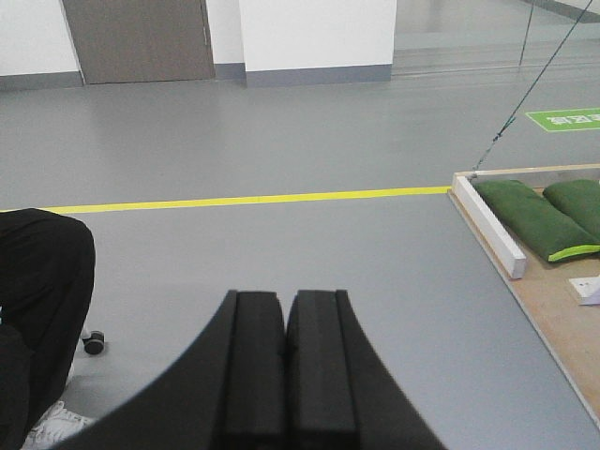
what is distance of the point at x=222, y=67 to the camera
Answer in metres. Approximately 3.289 metres.
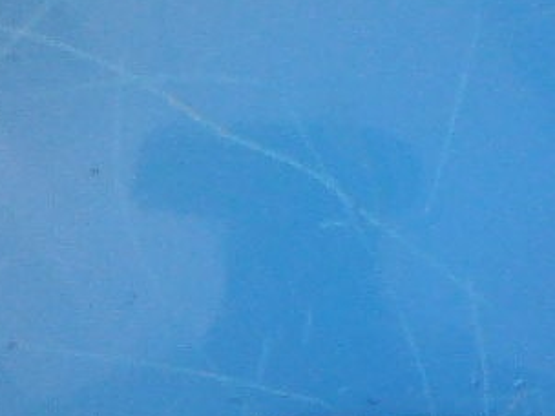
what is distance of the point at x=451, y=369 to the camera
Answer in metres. Approximately 0.124 metres.
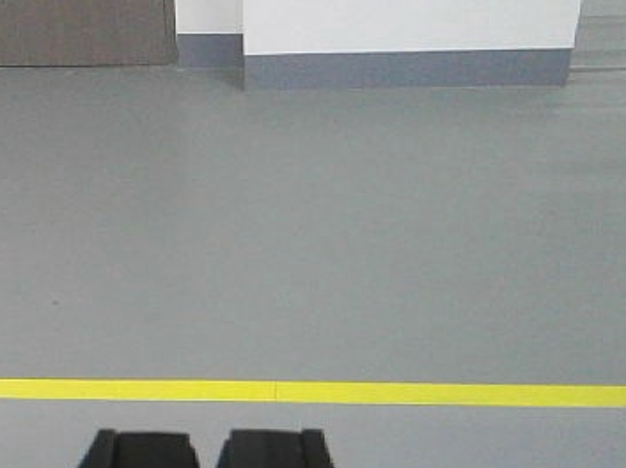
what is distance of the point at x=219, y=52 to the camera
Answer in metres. Approximately 2.908 metres.
